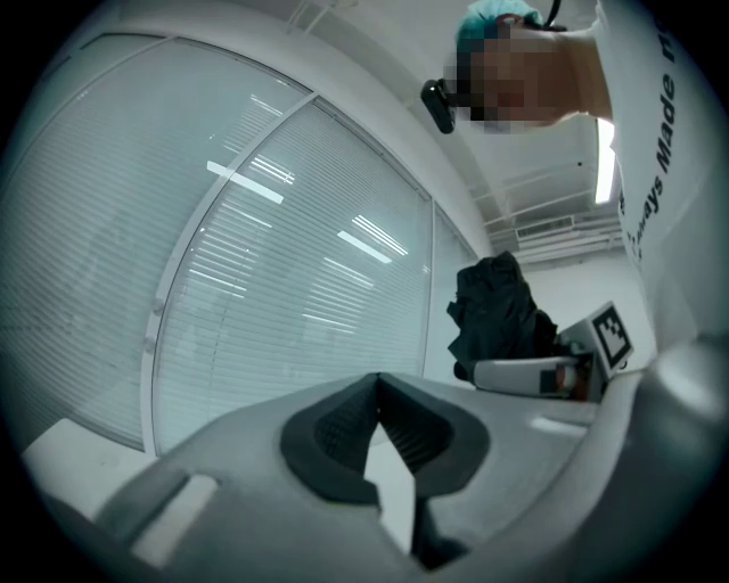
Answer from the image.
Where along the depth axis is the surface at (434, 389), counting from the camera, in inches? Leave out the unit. 3.1
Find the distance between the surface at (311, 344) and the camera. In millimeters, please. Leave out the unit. 604
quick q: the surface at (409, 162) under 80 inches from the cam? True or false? True
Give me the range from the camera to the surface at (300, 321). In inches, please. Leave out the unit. 23.1
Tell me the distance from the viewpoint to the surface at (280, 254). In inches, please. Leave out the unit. 22.1
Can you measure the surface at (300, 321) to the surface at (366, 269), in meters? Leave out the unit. 0.402
